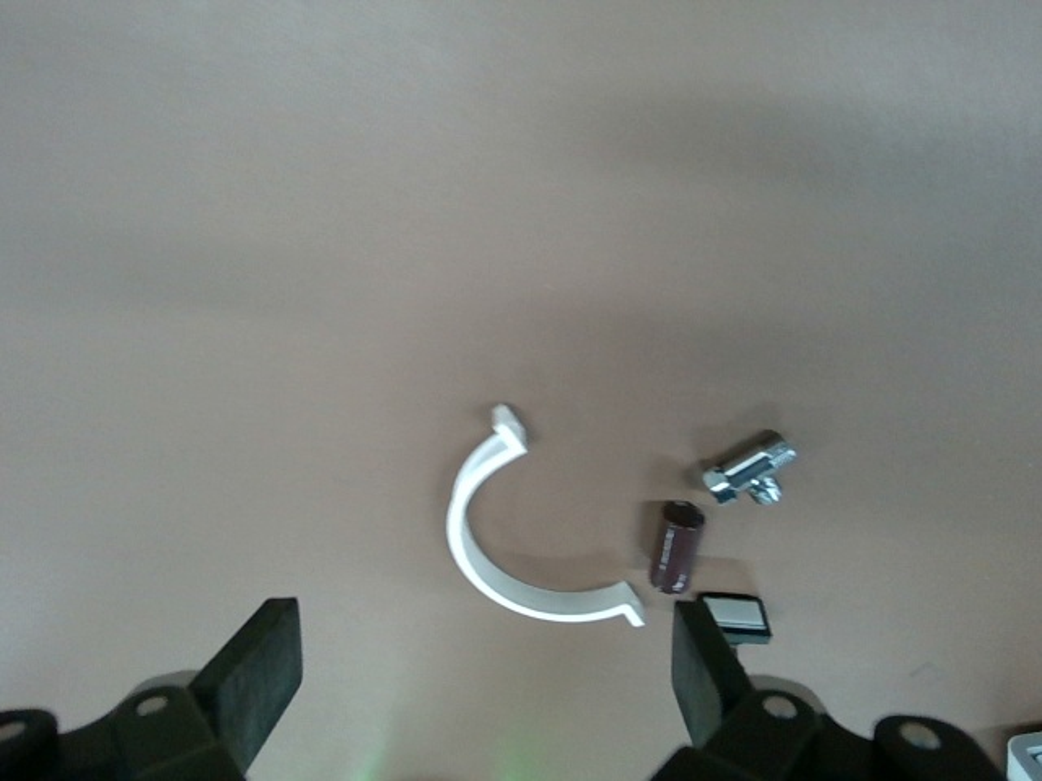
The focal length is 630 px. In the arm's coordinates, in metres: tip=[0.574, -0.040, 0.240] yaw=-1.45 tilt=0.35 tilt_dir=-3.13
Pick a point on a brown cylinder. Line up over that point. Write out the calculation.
Brown cylinder: pixel (681, 519)
Going straight down, the gripper lands at: (523, 332)
Offset right in the picture ≈ 0.105 m
Offset up in the picture ≈ -0.130 m
Picture right, in the arm's axes = (cos(yaw), sin(yaw)) = (cos(-1.45), sin(-1.45)) = (0.121, -0.993)
Picture up, in the arm's axes = (-sin(yaw), cos(yaw)) = (0.993, 0.121)
Move = offset right × picture right + offset up × picture up = 0.105 × (0.121, -0.993) + (-0.130) × (0.993, 0.121) = (-0.116, -0.120) m
Goal = tip + move = (0.574, -0.040) + (-0.116, -0.120) = (0.458, -0.160) m
Distance to move = √((-0.116)² + (-0.120)²) = 0.167 m
Lined up already (within 0.02 m)? 0.167 ≥ 0.02, so no
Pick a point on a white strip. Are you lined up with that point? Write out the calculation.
White strip: pixel (529, 601)
Going straight down, the gripper lands at: (523, 332)
Offset right in the picture ≈ 0.002 m
Offset up in the picture ≈ -0.208 m
Picture right, in the arm's axes = (cos(yaw), sin(yaw)) = (cos(-1.45), sin(-1.45)) = (0.121, -0.993)
Picture up, in the arm's axes = (-sin(yaw), cos(yaw)) = (0.993, 0.121)
Move = offset right × picture right + offset up × picture up = 0.002 × (0.121, -0.993) + (-0.208) × (0.993, 0.121) = (-0.206, -0.027) m
Goal = tip + move = (0.574, -0.040) + (-0.206, -0.027) = (0.368, -0.067) m
Distance to move = √((-0.206)² + (-0.027)²) = 0.208 m
Lined up (within 0.02 m)? 0.208 ≥ 0.02, so no
